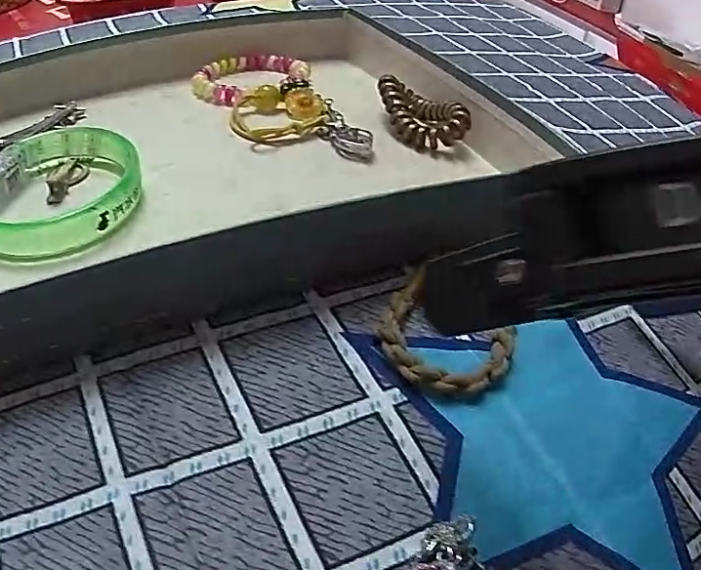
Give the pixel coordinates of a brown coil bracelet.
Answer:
(425, 117)

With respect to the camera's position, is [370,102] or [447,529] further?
[370,102]

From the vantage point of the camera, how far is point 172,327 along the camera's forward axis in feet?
0.607

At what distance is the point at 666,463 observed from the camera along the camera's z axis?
0.171 meters

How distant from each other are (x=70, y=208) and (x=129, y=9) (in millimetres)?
599

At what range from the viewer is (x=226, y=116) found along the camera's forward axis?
0.971 ft

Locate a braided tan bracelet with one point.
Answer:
[439, 351]

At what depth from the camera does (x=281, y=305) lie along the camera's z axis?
0.199 meters

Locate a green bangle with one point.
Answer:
[59, 200]

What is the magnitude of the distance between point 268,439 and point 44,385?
7.1 cm

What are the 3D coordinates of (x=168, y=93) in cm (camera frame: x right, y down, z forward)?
(-9.7, -11.1, 31.6)

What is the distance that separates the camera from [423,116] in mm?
315

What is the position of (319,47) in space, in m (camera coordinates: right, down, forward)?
(-0.015, -0.155, 0.369)

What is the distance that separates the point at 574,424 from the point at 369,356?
2.69 inches

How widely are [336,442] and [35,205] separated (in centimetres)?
16.2

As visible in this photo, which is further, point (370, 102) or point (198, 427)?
point (370, 102)

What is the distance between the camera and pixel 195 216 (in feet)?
0.747

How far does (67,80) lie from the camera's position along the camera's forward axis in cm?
30.2

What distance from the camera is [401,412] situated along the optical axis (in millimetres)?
172

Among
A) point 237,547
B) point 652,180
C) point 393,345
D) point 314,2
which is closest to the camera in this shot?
point 652,180
